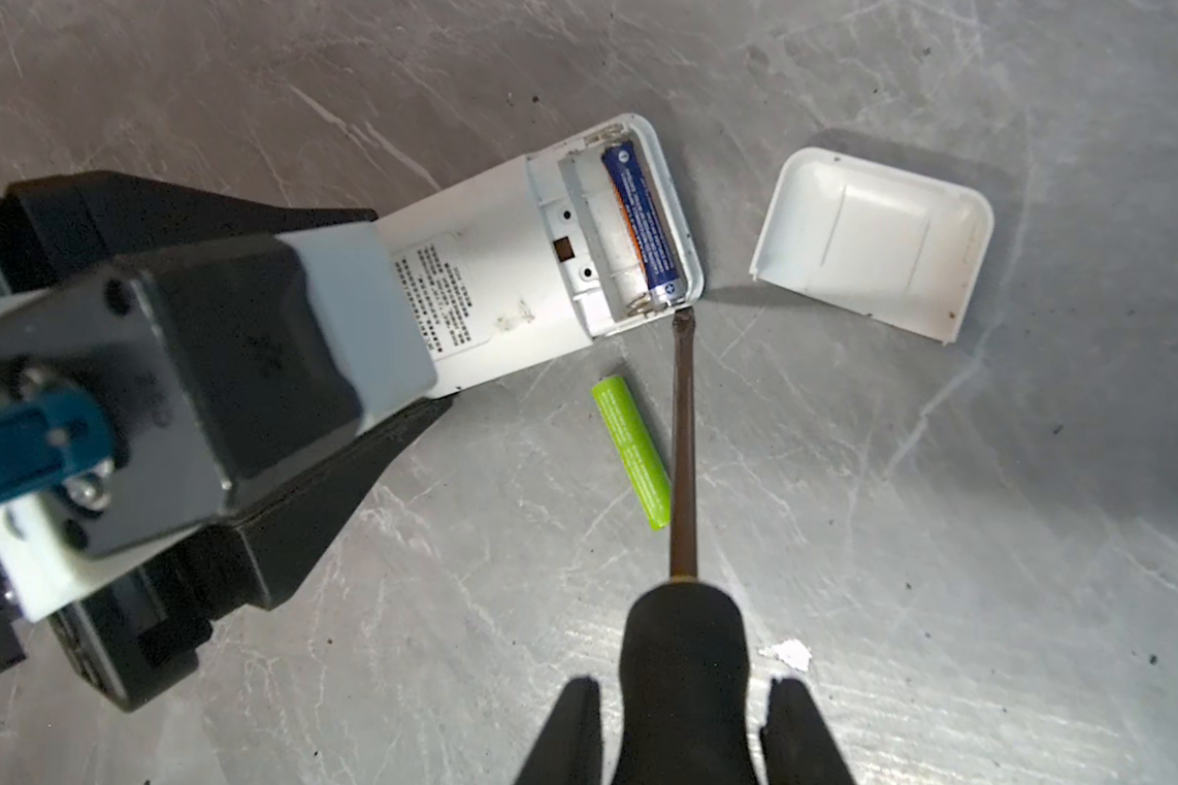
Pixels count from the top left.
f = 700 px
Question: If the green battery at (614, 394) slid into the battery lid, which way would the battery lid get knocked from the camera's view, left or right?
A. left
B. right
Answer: B. right

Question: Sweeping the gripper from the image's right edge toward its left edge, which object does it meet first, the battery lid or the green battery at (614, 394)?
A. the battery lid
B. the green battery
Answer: A. the battery lid

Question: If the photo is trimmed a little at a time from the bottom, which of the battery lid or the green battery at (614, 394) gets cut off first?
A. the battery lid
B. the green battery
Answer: B. the green battery

